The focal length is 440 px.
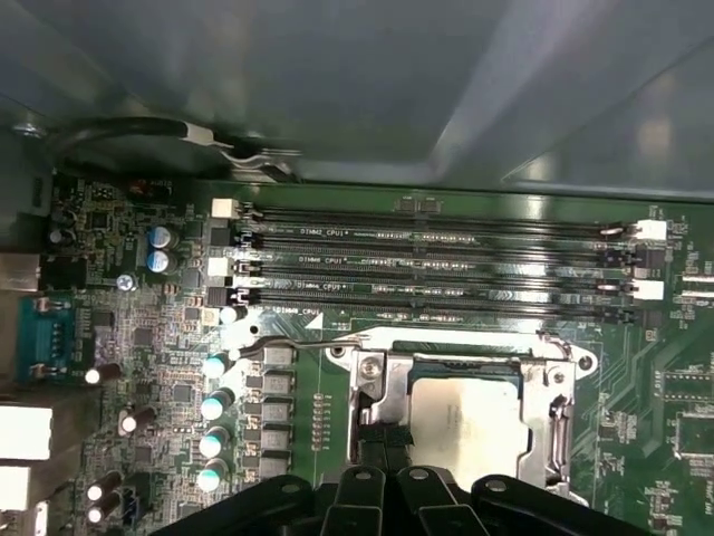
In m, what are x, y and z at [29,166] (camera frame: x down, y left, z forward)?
(-0.031, 0.094, 0.126)

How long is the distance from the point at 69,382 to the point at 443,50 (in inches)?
6.87

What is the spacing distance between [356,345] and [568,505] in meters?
0.088

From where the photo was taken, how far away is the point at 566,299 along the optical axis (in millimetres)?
169

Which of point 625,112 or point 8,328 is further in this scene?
point 8,328

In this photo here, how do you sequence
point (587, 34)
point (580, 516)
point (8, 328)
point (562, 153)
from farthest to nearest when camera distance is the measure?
1. point (8, 328)
2. point (562, 153)
3. point (580, 516)
4. point (587, 34)

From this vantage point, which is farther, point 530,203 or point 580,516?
point 530,203

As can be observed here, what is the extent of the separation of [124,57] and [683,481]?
0.229m

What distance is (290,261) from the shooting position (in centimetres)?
16.9

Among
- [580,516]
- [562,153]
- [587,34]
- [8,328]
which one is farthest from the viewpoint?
[8,328]

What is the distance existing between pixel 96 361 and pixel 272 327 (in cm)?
7.1

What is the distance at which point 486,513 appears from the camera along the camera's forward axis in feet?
0.353

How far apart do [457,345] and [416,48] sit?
116 millimetres

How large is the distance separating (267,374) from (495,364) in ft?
0.280

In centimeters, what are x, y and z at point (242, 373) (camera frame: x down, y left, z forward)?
(3.9, 4.4, 17.1)

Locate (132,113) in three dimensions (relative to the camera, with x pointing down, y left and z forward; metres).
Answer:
(-0.042, 0.058, 0.114)

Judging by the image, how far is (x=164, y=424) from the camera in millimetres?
172

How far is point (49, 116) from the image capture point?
0.113m

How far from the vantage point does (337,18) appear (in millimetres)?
72

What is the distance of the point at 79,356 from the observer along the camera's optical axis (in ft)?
0.563

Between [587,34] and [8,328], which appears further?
[8,328]

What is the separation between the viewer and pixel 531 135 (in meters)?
0.112

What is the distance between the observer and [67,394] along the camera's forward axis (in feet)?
0.507
